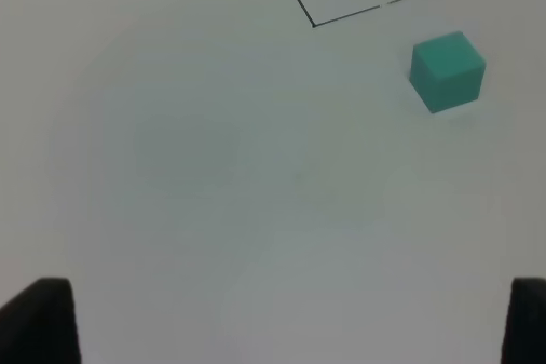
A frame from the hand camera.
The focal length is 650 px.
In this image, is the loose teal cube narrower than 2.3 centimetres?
no
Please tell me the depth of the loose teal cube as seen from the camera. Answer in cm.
47.2
